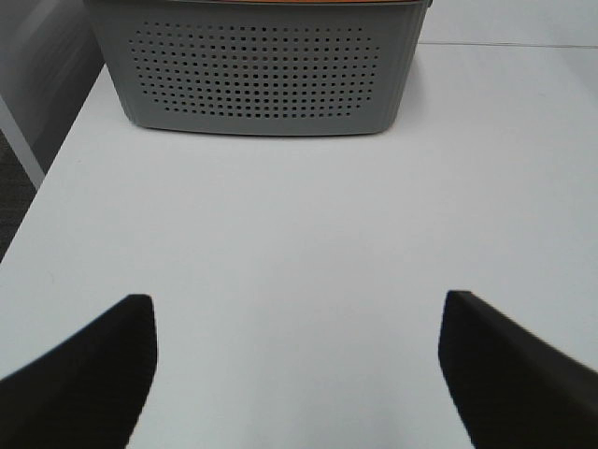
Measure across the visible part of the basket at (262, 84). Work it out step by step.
True size ≈ 31.6 cm
Opposite edges: (108, 68), (409, 68)
Size in the image = 409 − 108 = 301 px
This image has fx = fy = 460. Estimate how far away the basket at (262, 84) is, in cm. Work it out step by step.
Depth = focal length × true size / size in the image = 460 × 31.6 / 301 = 48.3 cm
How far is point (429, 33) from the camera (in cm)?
72.4
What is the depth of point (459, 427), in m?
0.340
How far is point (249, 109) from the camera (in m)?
0.510
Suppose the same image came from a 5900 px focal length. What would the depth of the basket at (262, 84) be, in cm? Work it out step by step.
Depth = focal length × true size / size in the image = 5900 × 31.6 / 301 = 619.4 cm
